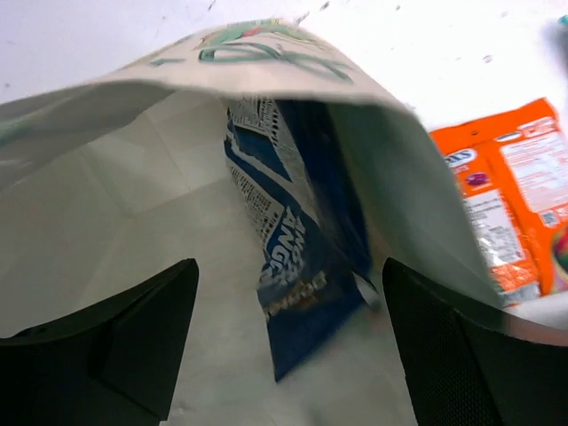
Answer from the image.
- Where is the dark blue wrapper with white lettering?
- It is inside the open white bag.
- Please compute the straight-line distance between the orange packet at (510, 186) and pixel (27, 13). Round it.
- 52 cm
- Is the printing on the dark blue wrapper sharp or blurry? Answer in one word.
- Blurry
- If I'm looking through this camera, how far away is pixel (27, 13)? Round it.
- 38 cm
- Check: the orange packet at (510, 186) nearer than 20 cm to camera?
- No
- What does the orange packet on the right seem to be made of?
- It seems to be made of thin, shiny plastic film.
